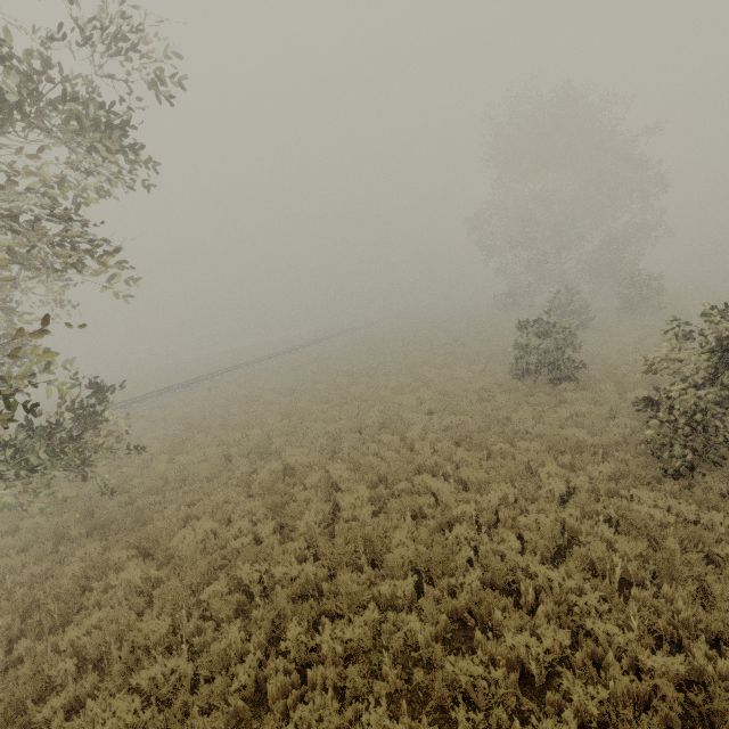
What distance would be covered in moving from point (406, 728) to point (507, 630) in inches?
71.1

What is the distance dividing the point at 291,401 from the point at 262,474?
950cm

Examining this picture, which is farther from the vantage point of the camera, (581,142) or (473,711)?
(581,142)

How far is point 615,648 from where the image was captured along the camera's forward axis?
4.51 meters

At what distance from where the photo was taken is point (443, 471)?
31.3ft

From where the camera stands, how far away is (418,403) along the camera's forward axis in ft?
50.1

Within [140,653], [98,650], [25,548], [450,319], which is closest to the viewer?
[140,653]

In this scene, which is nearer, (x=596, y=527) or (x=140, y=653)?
(x=140, y=653)

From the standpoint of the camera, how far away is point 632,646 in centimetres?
445

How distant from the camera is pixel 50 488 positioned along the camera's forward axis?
337 inches

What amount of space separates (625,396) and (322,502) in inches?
409

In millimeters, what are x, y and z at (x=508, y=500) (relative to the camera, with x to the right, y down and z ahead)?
(3030, 2862, 7664)

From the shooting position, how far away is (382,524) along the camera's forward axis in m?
7.64

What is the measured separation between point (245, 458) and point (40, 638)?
6636 mm

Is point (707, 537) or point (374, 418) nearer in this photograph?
point (707, 537)

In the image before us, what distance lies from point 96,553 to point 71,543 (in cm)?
193

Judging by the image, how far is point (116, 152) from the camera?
6520 millimetres

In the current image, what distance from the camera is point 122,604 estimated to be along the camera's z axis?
673cm

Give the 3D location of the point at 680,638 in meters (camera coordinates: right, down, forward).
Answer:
(4.11, 3.56, 4.73)

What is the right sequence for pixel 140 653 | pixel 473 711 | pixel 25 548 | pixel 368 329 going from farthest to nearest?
pixel 368 329, pixel 25 548, pixel 140 653, pixel 473 711

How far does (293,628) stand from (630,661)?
4391 mm

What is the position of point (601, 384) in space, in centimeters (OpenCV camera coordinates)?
(882, 74, 1353)
